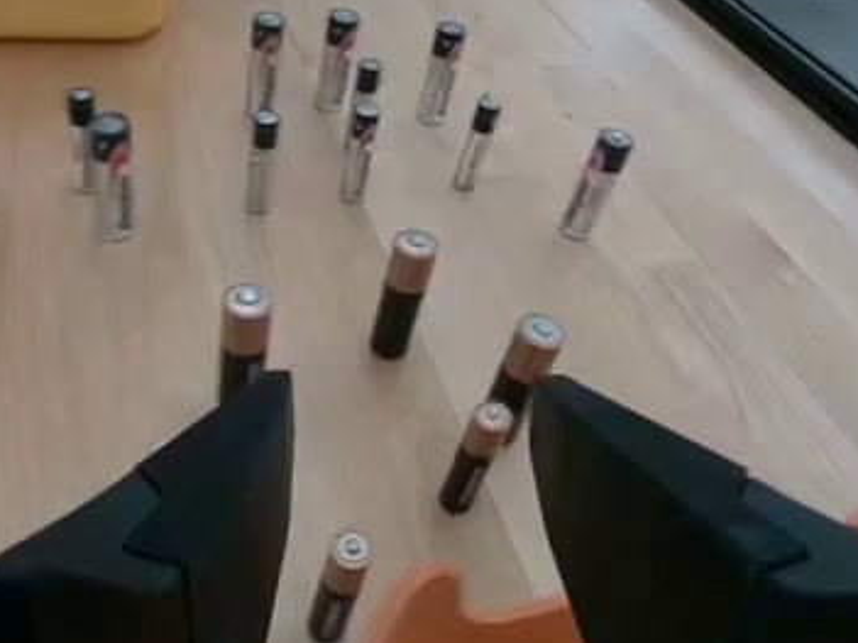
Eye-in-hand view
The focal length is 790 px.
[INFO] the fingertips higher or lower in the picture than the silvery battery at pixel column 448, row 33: Lower.
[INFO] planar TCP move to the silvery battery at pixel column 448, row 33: 34 mm right / 27 mm up.
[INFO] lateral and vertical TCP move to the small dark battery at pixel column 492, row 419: 27 mm right / 53 mm down.
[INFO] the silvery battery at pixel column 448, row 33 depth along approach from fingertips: 259 mm.
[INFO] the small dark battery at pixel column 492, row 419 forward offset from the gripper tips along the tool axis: 78 mm.
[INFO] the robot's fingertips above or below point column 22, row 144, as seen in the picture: Below.
